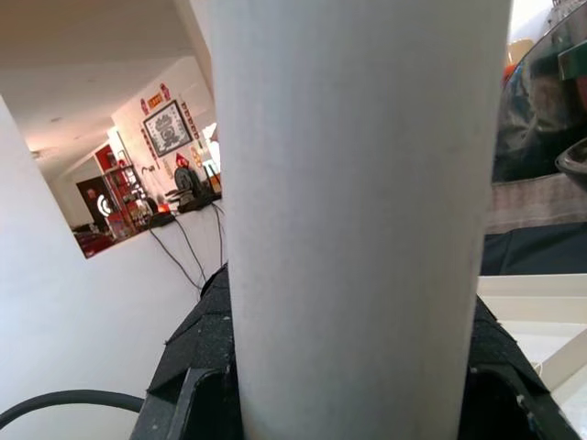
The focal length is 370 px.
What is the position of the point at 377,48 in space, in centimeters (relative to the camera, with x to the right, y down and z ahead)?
(0.9, -1.9, 4.2)

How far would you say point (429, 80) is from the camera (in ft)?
0.144

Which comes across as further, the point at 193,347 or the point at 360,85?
the point at 193,347

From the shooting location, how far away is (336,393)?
0.176ft

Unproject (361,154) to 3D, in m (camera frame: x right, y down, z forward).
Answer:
(0.008, -0.008, 0.045)

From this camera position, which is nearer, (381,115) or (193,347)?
(381,115)

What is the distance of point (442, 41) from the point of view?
0.043 metres

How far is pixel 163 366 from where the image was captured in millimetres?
64

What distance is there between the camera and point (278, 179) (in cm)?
4.9

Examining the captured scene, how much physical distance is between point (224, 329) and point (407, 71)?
2.02 inches

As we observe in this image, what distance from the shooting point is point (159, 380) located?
2.42 inches

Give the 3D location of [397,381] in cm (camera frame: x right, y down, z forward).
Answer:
(1.5, 2.4, 5.5)

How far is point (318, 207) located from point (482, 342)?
1.75 inches

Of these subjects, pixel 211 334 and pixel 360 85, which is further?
pixel 211 334

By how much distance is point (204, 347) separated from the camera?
65mm

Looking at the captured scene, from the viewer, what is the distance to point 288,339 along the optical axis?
5.3cm

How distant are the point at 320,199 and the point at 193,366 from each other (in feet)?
0.119

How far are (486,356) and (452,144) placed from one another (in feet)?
0.132

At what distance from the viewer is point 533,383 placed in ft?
0.204
